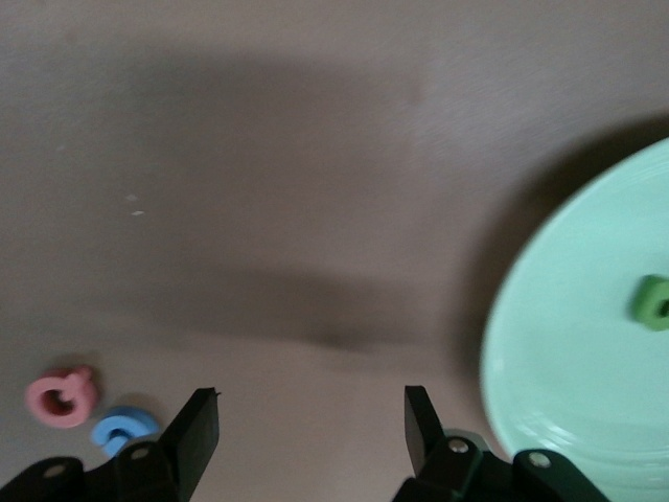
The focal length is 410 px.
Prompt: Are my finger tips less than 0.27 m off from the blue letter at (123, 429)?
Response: yes

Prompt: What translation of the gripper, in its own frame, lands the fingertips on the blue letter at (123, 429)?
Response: 104 mm left; 42 mm down; 50 mm forward

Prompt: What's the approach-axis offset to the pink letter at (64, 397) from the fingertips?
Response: roughly 45 mm

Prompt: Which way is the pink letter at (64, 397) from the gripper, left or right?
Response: left

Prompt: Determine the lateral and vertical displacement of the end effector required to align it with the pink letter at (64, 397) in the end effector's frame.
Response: 132 mm left; 22 mm down

